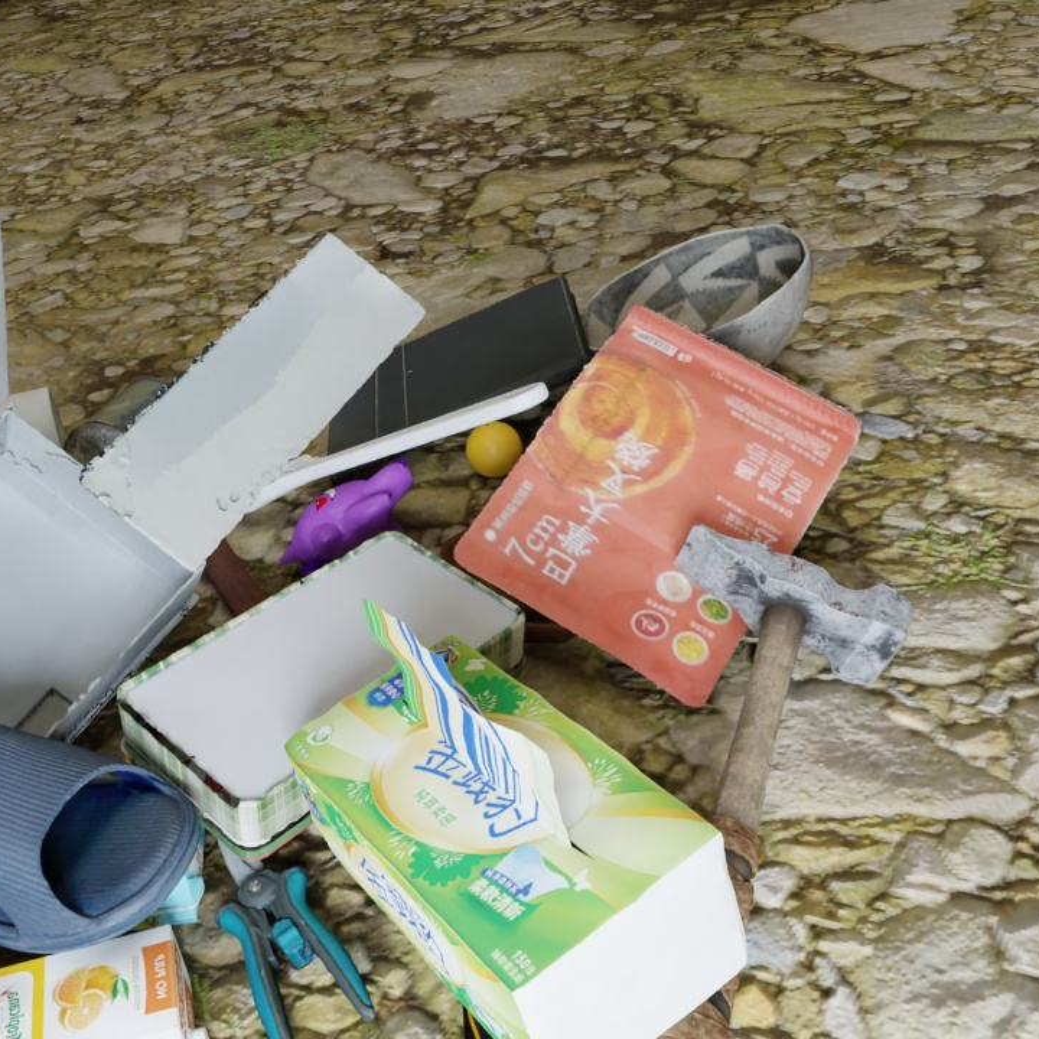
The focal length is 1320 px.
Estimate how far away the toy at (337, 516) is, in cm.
88.1
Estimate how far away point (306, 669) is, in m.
0.68
